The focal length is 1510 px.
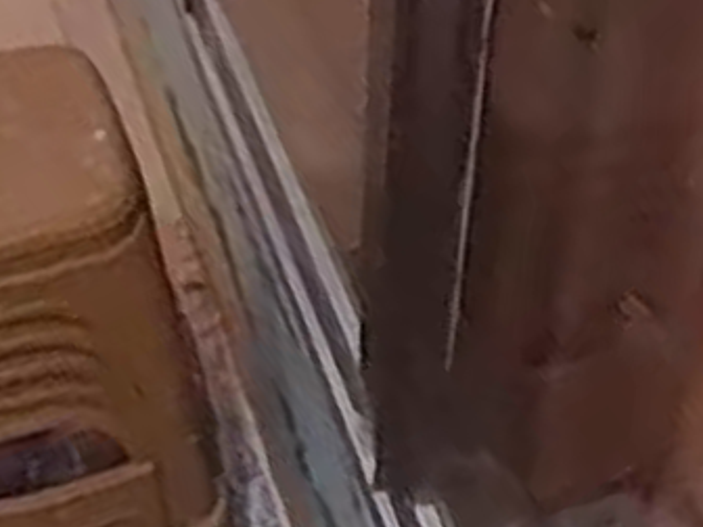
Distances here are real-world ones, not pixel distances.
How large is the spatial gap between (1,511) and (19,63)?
41.1cm

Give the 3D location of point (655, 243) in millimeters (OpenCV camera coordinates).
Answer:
(278, -18, 1364)

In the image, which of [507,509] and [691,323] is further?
[507,509]

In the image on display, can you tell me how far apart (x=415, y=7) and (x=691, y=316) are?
572mm

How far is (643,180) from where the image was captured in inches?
52.61

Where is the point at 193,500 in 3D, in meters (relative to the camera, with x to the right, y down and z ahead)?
(-0.153, 0.231, 1.477)

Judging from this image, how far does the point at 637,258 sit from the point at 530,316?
0.367ft

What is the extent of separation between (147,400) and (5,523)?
0.564 ft

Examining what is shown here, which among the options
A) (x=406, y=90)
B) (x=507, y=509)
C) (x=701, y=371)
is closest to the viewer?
(x=406, y=90)

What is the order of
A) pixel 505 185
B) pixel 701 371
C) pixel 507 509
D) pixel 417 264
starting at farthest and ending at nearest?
pixel 507 509, pixel 701 371, pixel 505 185, pixel 417 264

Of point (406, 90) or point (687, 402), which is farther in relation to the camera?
point (687, 402)

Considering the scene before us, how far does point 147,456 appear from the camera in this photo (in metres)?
1.422

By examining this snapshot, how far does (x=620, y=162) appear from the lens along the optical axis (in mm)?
1333

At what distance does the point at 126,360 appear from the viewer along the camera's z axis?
1.349 m

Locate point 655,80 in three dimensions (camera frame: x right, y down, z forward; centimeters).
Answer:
(25.3, -15.2, 124.1)

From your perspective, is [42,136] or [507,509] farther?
[507,509]

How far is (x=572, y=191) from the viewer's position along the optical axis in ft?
4.417

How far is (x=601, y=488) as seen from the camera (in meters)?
1.641

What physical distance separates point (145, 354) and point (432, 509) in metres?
0.299

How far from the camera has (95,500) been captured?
55.98 inches

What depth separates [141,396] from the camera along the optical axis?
1.382m

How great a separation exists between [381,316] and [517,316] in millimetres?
202

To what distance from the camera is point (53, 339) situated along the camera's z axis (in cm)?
130.1
